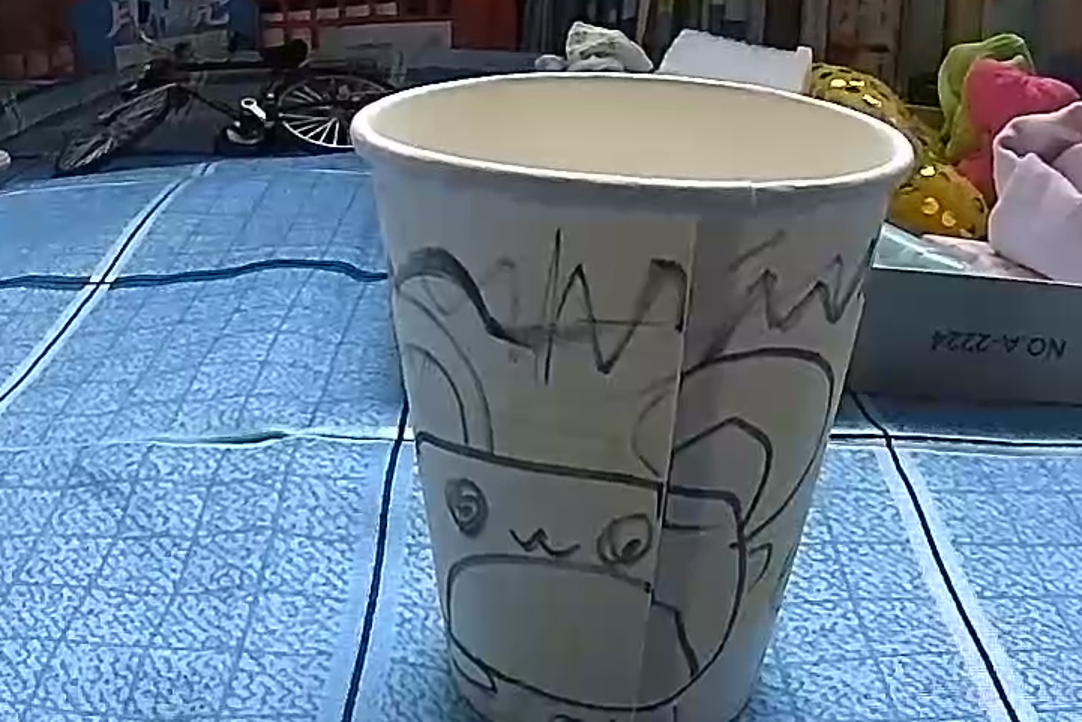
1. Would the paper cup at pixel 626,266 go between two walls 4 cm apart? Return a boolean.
False
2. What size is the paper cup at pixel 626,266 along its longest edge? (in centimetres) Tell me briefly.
Roughly 10.6 cm.
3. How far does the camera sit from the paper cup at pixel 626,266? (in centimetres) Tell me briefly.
12.4 cm from the camera.
